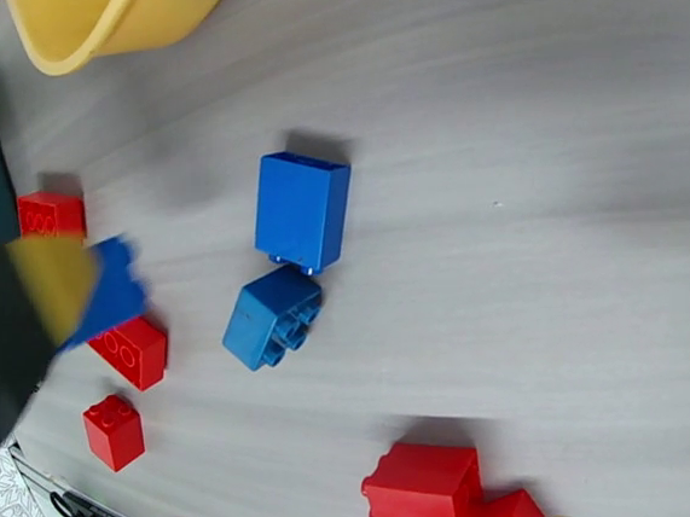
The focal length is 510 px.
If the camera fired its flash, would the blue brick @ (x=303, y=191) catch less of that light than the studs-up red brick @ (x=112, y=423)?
no
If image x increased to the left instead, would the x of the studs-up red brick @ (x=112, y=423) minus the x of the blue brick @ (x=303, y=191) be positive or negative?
positive
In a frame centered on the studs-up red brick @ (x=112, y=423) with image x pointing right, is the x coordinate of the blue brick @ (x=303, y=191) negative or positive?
positive
